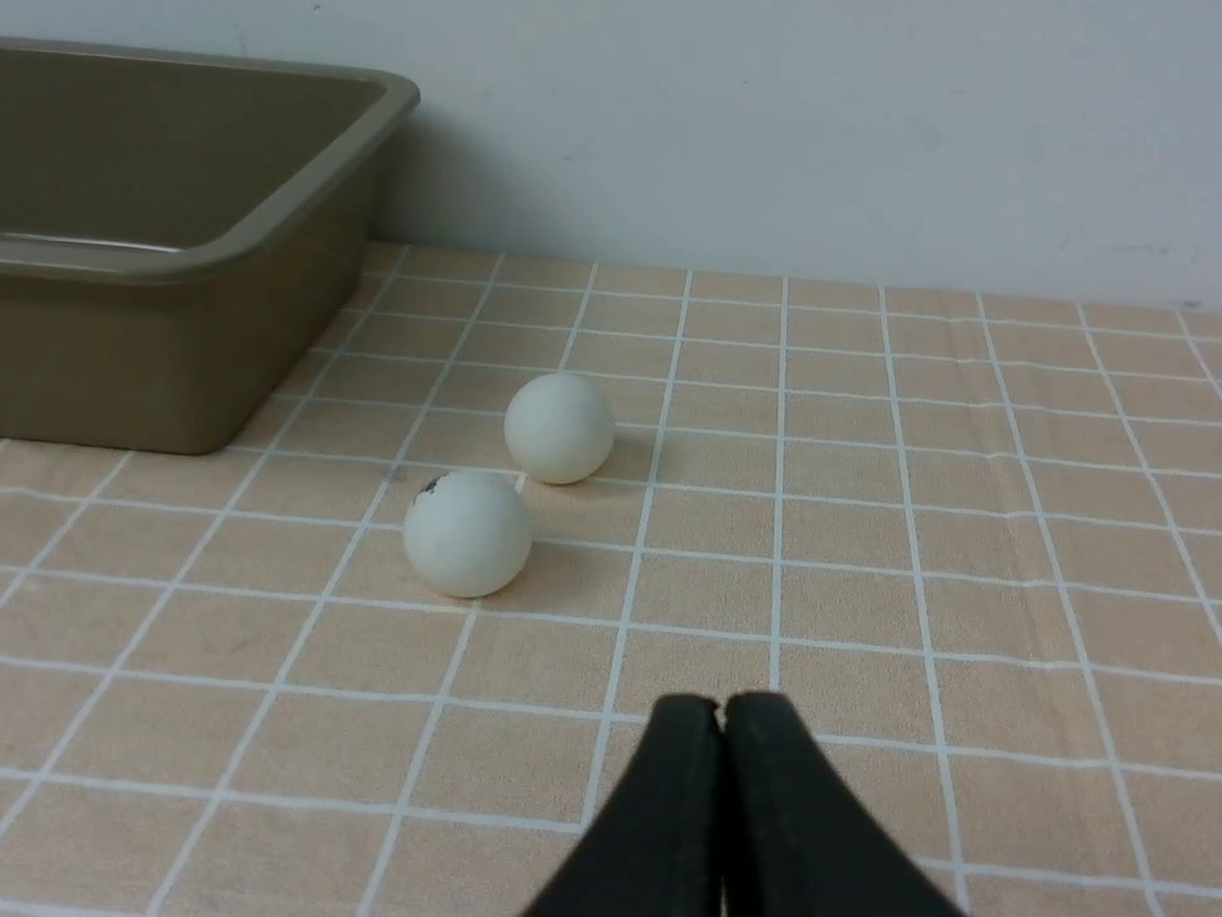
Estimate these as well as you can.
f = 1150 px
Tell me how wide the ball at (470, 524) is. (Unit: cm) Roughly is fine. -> 4 cm
